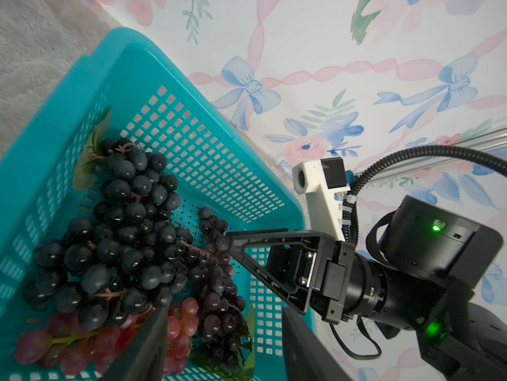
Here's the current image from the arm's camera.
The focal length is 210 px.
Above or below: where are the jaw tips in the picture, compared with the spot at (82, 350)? above
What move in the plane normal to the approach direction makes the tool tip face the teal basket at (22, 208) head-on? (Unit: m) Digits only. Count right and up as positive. [-0.090, 0.041]
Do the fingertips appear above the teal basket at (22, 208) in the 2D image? no
